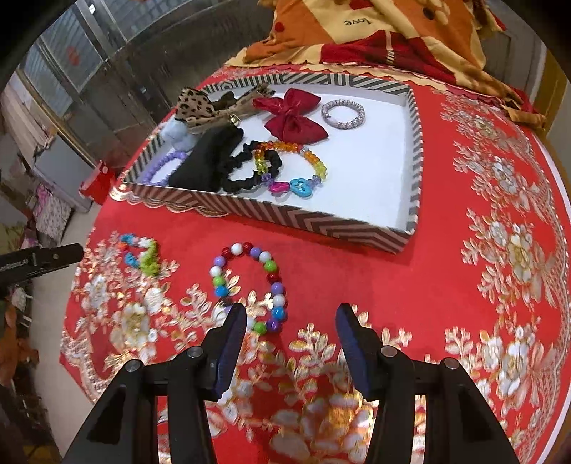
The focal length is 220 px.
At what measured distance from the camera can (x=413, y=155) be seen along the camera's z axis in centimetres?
16.1

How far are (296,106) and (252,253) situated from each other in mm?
188

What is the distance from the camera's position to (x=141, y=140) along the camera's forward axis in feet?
3.605

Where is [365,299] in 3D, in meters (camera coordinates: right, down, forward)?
(0.056, 0.033, 0.150)

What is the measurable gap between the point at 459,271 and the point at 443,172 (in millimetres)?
107

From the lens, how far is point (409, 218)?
133 millimetres

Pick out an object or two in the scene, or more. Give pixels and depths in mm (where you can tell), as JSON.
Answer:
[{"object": "round multicoloured bead bracelet", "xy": [250, 286]}, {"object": "striped cardboard tray", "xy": [307, 221], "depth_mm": 156}]

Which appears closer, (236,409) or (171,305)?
(236,409)

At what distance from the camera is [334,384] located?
0.131m

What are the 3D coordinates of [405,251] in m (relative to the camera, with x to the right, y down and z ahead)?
(0.093, -0.002, 0.156)

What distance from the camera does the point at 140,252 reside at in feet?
0.679

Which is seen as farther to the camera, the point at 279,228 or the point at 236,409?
the point at 279,228

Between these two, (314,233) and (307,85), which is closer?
(314,233)

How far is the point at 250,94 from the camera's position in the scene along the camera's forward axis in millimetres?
234

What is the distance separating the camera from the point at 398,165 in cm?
18.3

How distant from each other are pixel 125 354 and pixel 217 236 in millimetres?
166

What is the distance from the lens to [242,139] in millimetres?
240
